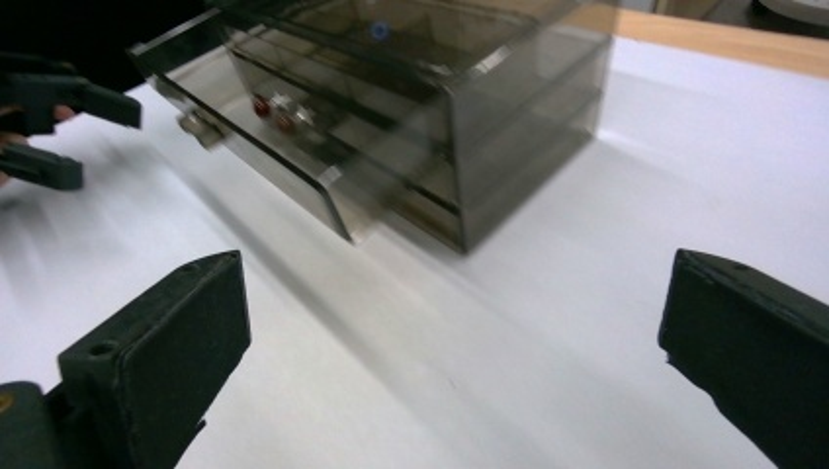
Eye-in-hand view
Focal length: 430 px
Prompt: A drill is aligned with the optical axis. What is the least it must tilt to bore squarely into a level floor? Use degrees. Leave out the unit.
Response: 43

